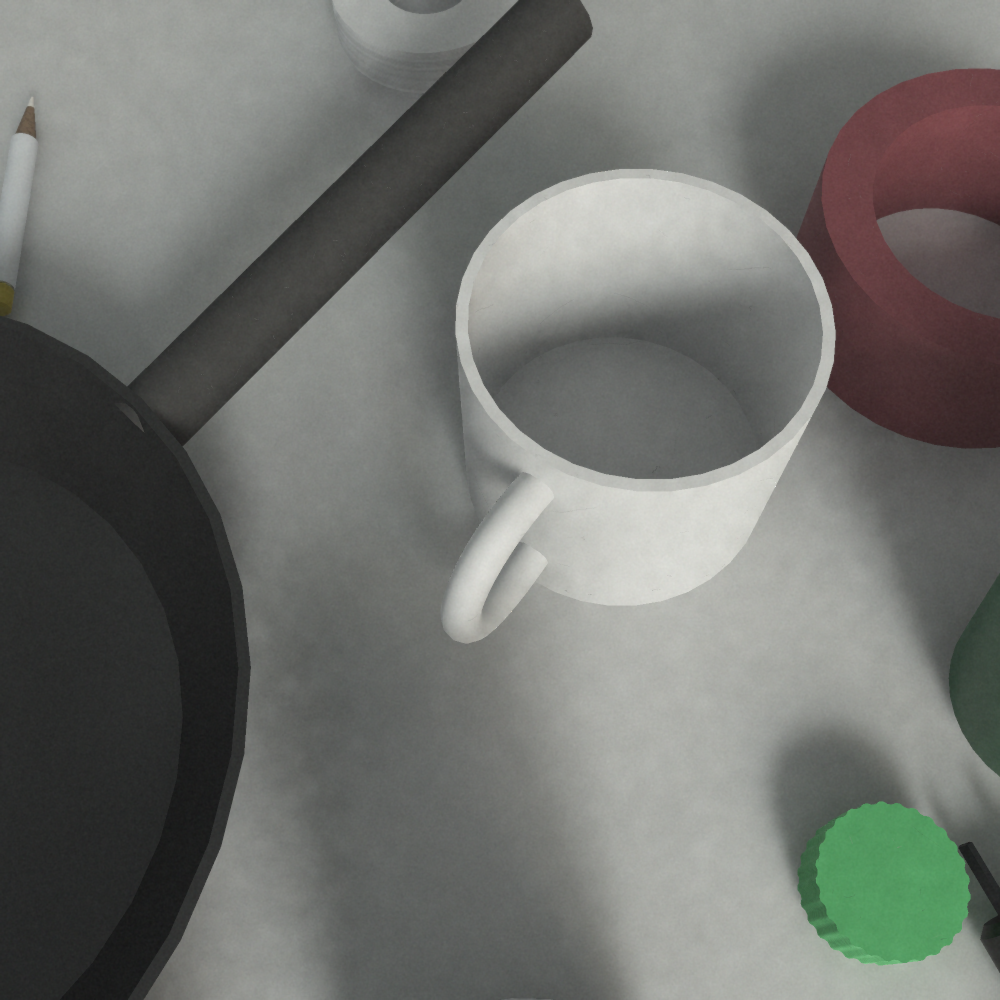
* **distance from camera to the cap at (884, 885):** 28 cm
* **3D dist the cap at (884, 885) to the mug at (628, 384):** 16 cm
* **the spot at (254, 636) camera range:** 32 cm
